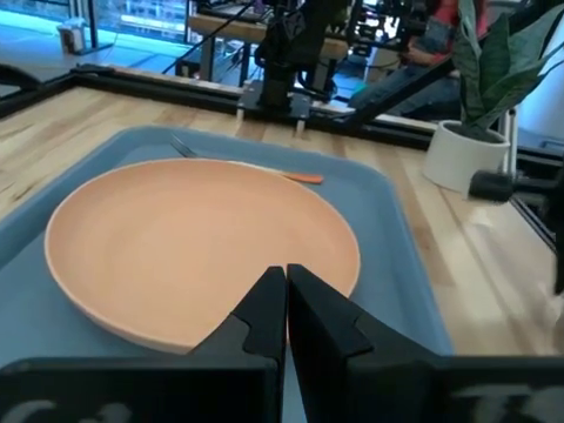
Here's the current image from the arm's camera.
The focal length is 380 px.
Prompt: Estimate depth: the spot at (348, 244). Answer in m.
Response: 0.33

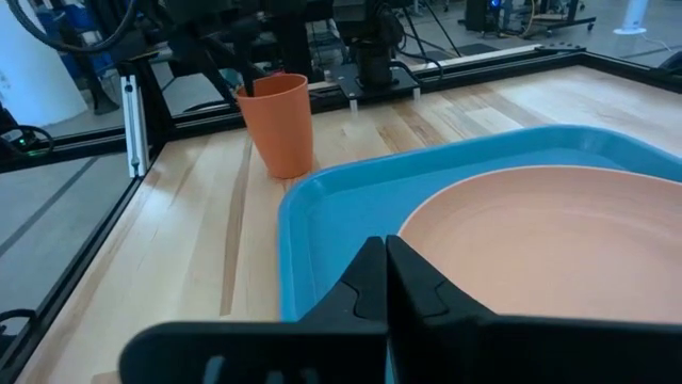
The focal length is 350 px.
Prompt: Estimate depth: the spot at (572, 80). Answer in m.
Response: 0.55

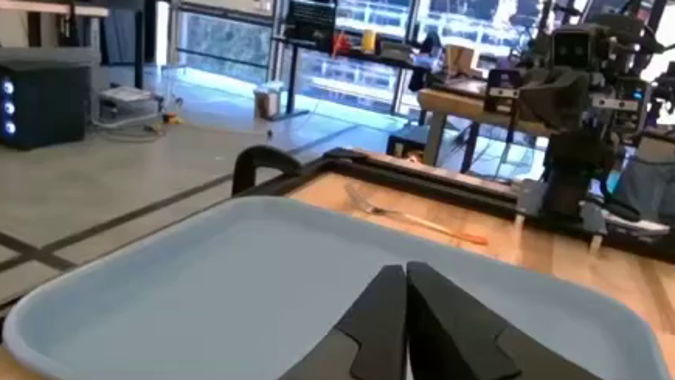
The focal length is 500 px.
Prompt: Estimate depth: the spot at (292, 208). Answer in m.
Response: 0.61

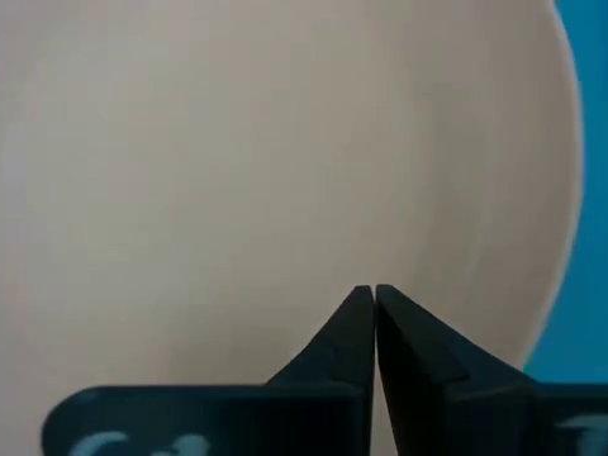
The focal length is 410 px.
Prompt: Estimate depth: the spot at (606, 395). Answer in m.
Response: 0.03

